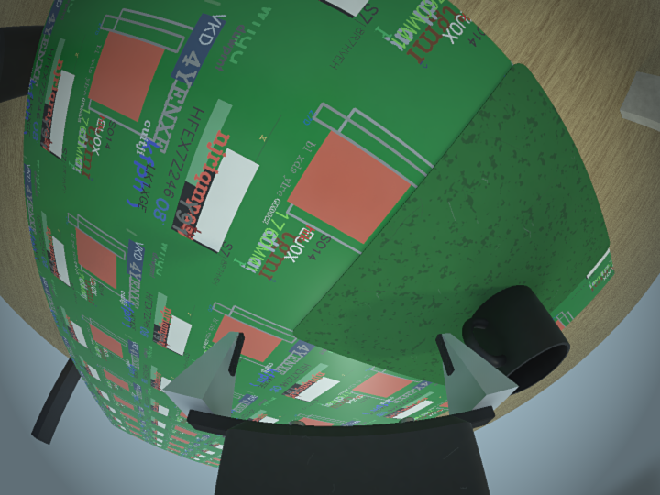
Q1. Identify the one closer to the camera: pixel 212,125 or the mug at 516,336.
A1. Pixel 212,125

Q2. Identify the one closer to the camera: pixel 138,52 or pixel 395,356.
A2. Pixel 138,52

Q3. Identify the one closer to the camera: pixel 449,264 or pixel 175,190.
A3. Pixel 175,190

Q4. Identify the one closer to the camera: pixel 142,105 or pixel 467,258.
A4. Pixel 142,105

Q5. How far is pixel 449,264 to the mug at 516,336?
A5. 88 millimetres

Q6. I need the actual distance from pixel 138,52 to pixel 175,190, not the on-screen one.
A6. 103 millimetres

